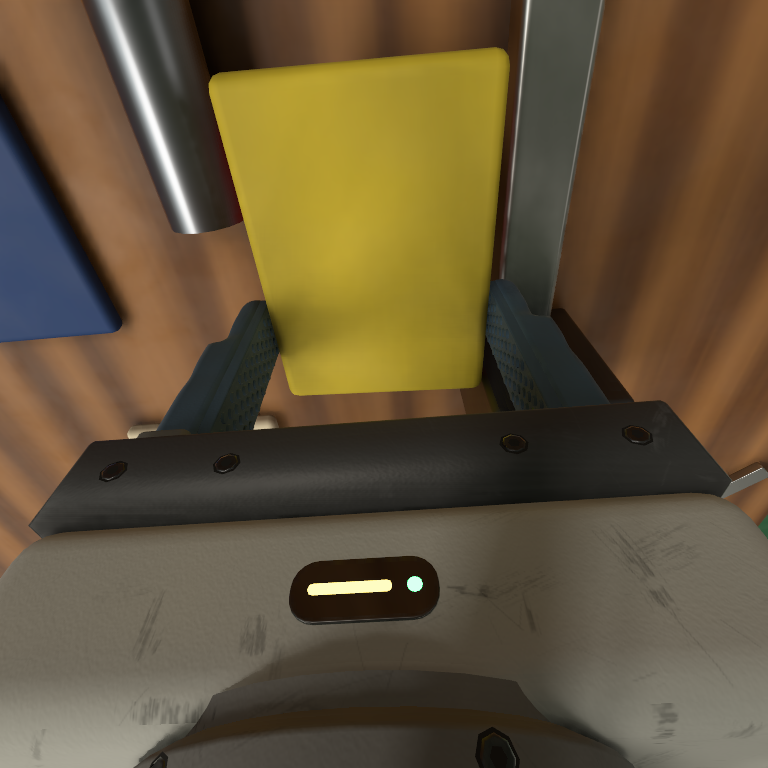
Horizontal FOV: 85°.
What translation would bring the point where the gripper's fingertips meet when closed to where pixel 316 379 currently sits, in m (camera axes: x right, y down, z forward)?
(-0.025, 0.026, 0.006)

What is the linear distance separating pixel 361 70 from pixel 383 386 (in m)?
0.103

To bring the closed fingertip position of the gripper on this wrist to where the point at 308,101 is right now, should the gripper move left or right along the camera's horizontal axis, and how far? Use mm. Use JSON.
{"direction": "left", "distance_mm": 18}

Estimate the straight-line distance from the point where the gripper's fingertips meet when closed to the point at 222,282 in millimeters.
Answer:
86

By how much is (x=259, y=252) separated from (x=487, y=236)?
0.074 m

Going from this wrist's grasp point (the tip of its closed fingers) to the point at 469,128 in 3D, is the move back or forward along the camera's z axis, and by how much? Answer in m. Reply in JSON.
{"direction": "back", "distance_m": 0.048}

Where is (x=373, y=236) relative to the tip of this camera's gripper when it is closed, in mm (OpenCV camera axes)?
(-1, -19, -30)

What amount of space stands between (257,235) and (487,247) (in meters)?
0.074

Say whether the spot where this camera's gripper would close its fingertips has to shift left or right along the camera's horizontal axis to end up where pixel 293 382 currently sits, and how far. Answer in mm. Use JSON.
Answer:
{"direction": "left", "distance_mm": 35}

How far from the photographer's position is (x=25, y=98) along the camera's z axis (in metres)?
0.153

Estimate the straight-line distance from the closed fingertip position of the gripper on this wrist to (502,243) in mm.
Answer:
61

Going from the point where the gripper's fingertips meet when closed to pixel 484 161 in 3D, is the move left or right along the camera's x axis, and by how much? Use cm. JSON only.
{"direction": "right", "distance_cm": 3.0}

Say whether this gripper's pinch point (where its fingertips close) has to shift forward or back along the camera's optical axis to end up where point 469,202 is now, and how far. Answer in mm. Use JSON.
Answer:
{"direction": "back", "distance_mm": 37}

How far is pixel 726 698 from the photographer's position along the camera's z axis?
4.3 centimetres

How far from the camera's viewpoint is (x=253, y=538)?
6.1 centimetres

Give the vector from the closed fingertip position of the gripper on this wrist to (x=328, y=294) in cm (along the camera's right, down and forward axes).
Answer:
(-1.7, -0.4, -1.7)

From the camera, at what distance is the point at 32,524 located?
0.067 metres

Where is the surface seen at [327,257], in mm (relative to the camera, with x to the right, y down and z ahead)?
(-19, -41, 136)

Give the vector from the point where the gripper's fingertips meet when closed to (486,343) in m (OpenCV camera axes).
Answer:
(0.048, 0.009, 0.026)

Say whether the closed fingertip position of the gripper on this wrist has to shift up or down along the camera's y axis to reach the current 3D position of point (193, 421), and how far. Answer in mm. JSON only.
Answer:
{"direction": "down", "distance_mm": 37}
